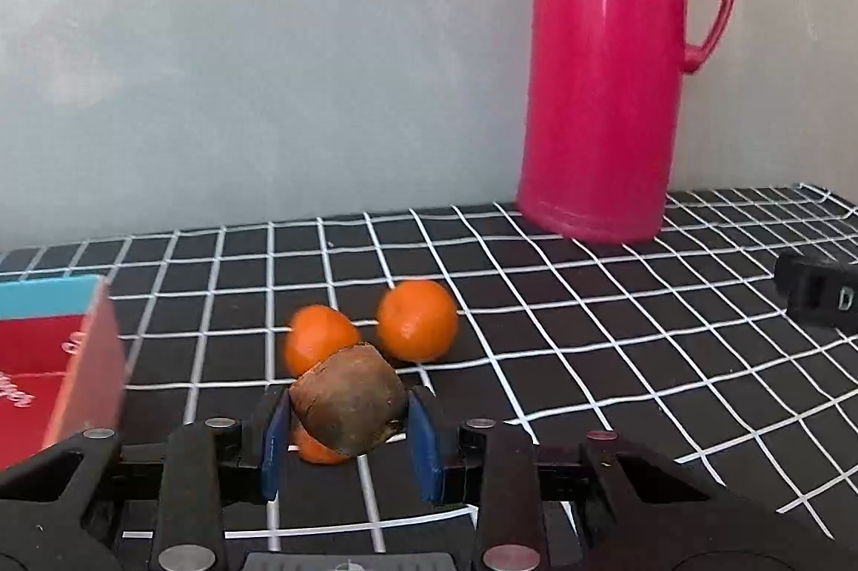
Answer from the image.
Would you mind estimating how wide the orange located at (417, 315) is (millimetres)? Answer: 41
